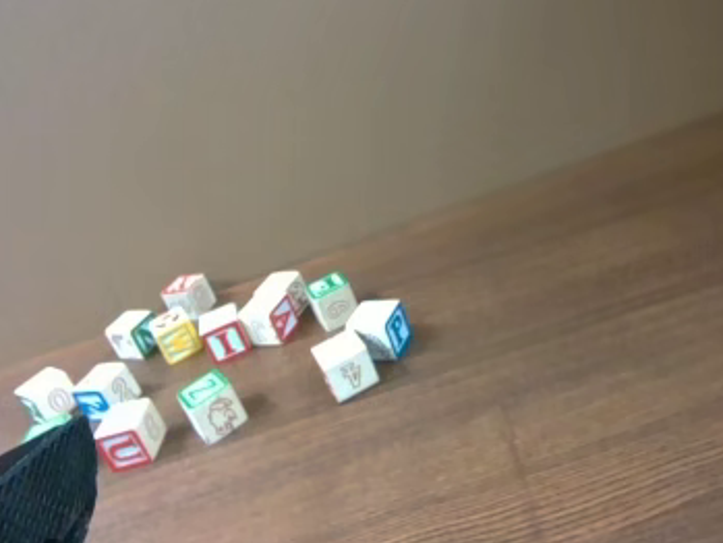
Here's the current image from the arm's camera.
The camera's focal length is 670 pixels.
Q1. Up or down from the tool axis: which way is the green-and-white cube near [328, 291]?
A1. Down

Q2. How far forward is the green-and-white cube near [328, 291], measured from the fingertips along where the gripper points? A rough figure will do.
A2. 14 in

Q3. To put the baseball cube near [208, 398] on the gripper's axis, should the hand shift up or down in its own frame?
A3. Down

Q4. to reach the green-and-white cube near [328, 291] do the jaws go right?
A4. No

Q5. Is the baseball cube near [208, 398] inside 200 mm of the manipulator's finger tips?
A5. No

